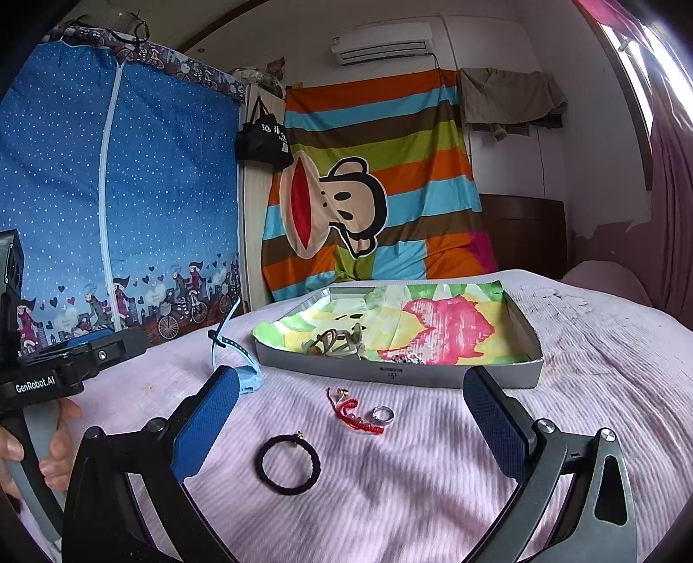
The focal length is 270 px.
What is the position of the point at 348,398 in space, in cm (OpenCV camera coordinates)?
(0.0, 10.3, 24.4)

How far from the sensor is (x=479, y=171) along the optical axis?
1.43 meters

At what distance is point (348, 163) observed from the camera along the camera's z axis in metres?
1.55

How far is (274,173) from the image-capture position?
147.7 centimetres

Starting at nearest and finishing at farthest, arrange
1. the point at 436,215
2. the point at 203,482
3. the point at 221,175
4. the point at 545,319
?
the point at 203,482
the point at 545,319
the point at 221,175
the point at 436,215

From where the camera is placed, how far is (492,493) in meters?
0.12

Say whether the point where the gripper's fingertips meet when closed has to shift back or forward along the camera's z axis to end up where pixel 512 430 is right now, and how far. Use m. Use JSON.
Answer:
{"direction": "back", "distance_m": 0.067}

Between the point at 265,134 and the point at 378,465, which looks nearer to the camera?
the point at 378,465

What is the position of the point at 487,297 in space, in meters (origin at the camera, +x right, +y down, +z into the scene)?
(0.235, 0.009, 0.406)

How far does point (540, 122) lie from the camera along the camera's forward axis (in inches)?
44.86

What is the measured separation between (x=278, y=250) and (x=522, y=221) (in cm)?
148.4

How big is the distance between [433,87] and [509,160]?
0.72 metres

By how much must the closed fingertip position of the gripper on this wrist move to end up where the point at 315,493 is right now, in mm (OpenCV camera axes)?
(-25, 106, 19)

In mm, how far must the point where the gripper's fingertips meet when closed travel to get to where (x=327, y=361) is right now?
153

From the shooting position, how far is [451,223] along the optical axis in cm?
135.8

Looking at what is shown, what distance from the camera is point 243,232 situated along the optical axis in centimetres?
132.9

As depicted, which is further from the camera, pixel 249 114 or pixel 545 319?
pixel 249 114

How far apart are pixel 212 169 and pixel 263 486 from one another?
4.004 feet

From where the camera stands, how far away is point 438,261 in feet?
4.15

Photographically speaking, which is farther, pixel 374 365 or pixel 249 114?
pixel 249 114

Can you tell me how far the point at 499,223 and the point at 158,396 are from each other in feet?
5.64

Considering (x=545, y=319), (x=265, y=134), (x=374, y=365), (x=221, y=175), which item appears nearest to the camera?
(x=374, y=365)

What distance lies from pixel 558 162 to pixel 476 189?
67.5 centimetres

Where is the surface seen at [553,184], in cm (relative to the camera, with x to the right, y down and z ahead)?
(132.7, -69.3, 122.9)

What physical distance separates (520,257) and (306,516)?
5.547 feet

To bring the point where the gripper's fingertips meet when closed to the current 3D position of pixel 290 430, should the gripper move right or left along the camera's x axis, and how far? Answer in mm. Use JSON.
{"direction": "left", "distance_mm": 52}

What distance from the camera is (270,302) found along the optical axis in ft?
5.11
